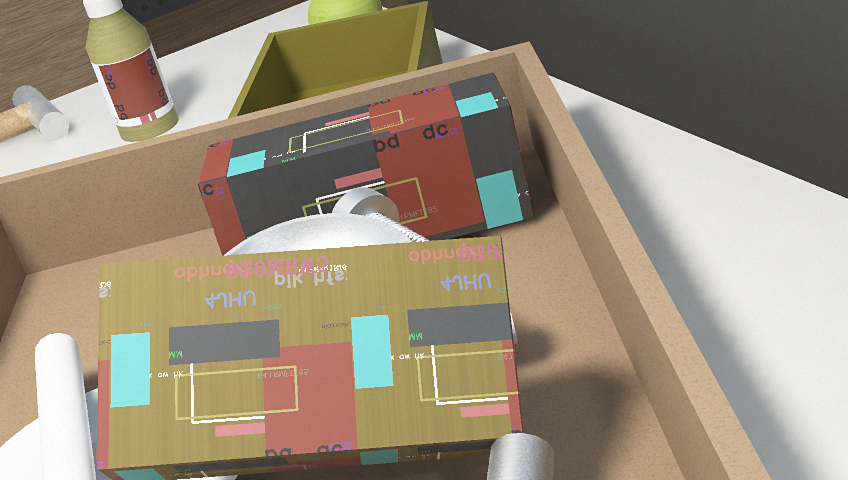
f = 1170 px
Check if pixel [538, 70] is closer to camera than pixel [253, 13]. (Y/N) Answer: Y.
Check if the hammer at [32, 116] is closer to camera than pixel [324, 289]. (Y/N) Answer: N.
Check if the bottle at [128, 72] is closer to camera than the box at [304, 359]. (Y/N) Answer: N.
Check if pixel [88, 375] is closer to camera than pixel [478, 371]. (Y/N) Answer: N.
